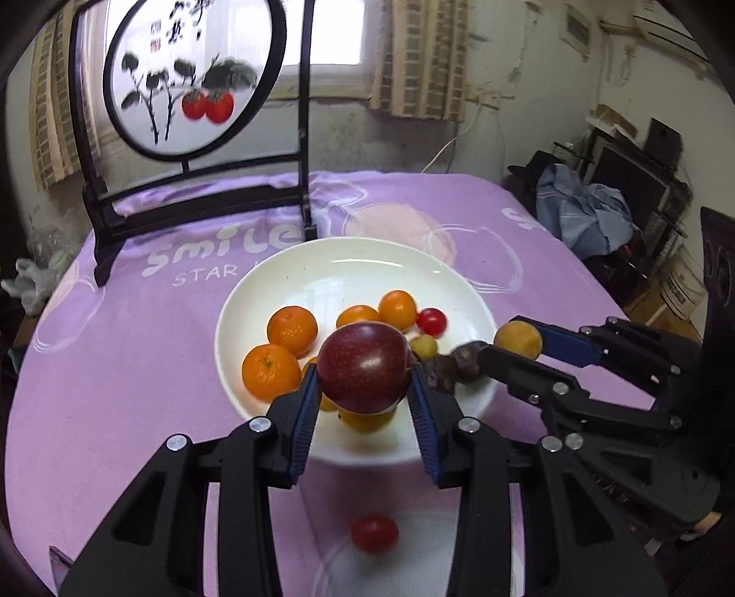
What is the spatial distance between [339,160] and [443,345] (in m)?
0.93

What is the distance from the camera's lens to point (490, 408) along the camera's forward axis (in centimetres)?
22.7

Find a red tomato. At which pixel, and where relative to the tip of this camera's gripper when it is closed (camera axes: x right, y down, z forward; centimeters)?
(375, 532), offset (0.8, 11.1, 0.5)

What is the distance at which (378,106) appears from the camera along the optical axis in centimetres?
75.0

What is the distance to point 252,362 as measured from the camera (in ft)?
0.63

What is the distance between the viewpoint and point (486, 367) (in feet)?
0.44

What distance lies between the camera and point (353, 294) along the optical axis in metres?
0.30

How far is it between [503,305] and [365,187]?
12.51 inches

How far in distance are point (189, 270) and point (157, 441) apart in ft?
0.71

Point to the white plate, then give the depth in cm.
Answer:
(348,256), 32.9 cm

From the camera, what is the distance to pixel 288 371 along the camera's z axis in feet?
0.64

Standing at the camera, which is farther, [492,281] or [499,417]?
[492,281]

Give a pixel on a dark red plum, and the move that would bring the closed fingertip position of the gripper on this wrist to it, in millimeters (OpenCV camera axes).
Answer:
[364, 366], offset (1, -13, -35)

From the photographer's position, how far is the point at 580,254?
30.96 inches

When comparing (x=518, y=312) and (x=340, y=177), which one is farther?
(x=340, y=177)

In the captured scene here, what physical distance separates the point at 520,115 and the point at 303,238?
1246 mm

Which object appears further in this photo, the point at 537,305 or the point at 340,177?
the point at 340,177

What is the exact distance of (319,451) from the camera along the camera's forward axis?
0.17 m

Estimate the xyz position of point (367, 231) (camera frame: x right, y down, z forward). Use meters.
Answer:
(0.006, -0.100, 0.390)

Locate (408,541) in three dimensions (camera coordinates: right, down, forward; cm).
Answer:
(3.2, 17.0, 14.6)

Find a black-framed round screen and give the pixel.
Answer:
(183, 77)
